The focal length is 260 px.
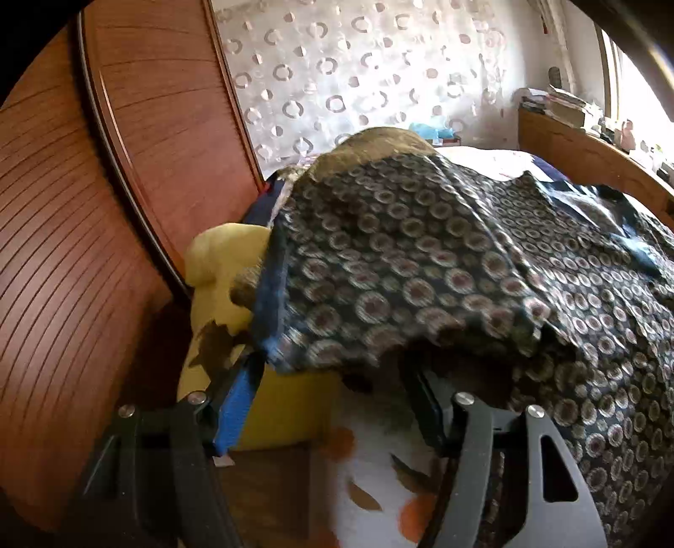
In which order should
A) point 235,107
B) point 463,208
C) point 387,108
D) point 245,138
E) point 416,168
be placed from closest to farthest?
point 463,208, point 416,168, point 235,107, point 245,138, point 387,108

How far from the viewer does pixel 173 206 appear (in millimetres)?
519

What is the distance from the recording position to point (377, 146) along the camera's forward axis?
243 mm

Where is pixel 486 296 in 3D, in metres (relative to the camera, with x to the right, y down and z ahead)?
(0.065, 0.005, 0.095)

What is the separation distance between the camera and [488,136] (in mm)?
1525

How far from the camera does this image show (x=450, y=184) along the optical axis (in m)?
0.164

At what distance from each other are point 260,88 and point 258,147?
0.473 meters

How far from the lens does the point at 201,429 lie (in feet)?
0.198

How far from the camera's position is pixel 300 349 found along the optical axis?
0.091 meters

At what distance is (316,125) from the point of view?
1622mm

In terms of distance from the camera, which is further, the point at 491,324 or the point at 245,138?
the point at 245,138

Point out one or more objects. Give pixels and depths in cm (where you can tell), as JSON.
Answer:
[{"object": "wooden counter", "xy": [589, 156]}, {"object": "yellow cushion", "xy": [219, 269], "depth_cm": 32.5}]

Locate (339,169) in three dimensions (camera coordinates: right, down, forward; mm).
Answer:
(9, -106, 223)

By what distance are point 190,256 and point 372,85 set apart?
1756mm

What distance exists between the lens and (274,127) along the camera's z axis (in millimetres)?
1636

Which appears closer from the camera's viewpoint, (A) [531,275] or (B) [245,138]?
(A) [531,275]

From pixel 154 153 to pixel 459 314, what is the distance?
64.9cm

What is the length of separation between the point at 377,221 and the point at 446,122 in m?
1.981
